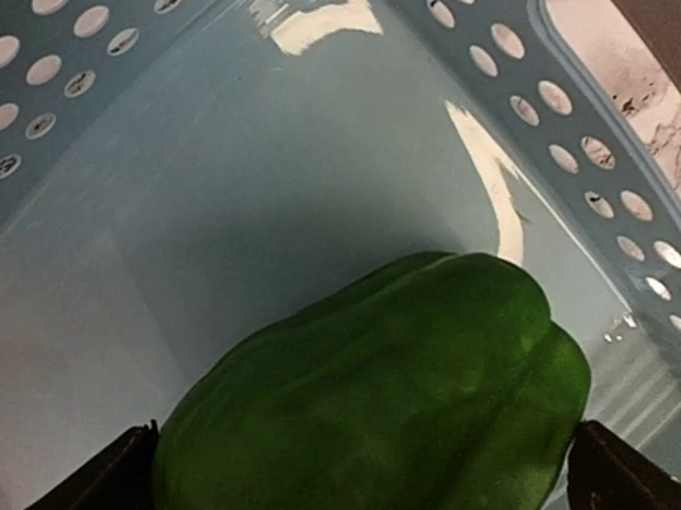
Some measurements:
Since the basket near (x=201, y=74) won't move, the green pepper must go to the left in the image to meet it.
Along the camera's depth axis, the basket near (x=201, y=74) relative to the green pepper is farther.
